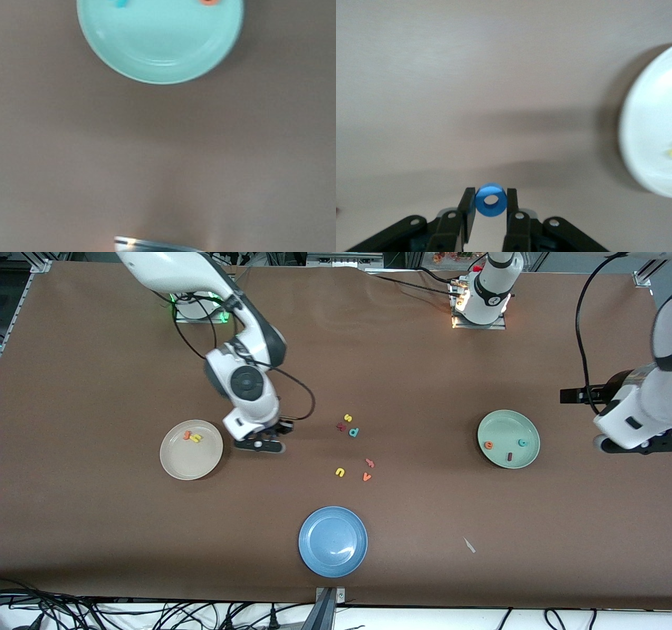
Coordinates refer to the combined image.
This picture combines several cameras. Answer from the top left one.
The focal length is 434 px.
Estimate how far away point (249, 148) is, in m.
0.623
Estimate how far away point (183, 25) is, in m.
0.539
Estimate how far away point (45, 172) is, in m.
0.730
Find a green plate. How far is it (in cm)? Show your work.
Location: (160, 50)
Opposite edges: (76, 4), (244, 4)
Apparent span = 244 - 76 = 168 px
Physical span: about 19.9 cm
Depth = focal length * physical span / apparent span = 434 * 19.9 / 168 = 51.4 cm
